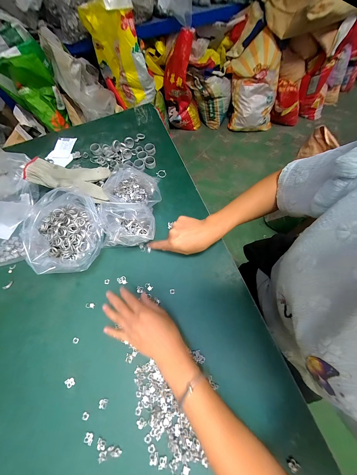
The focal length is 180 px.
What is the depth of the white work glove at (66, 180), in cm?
44.2
